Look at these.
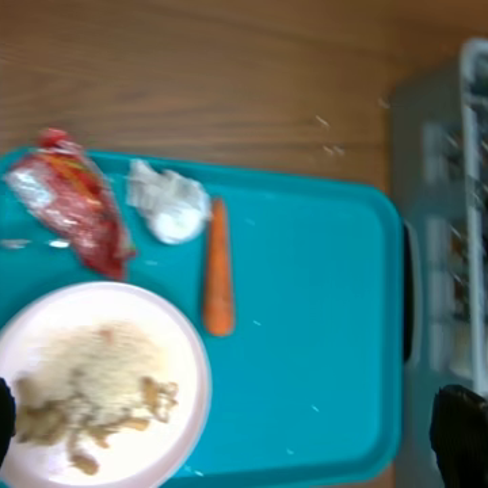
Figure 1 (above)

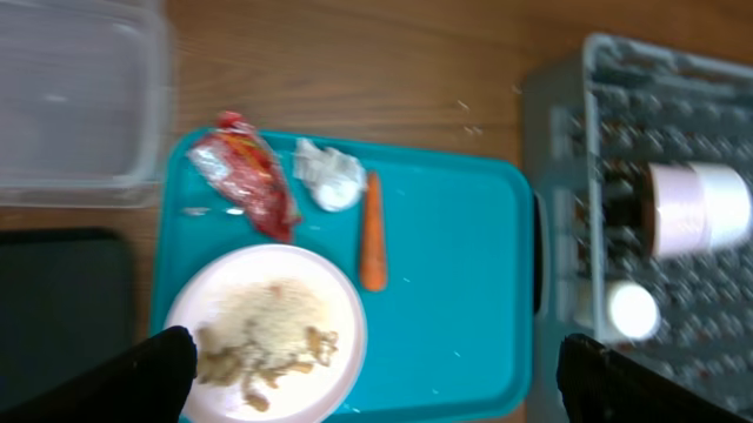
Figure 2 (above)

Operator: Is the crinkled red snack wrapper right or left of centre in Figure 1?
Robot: left
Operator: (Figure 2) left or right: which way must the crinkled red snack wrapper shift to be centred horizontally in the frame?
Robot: right
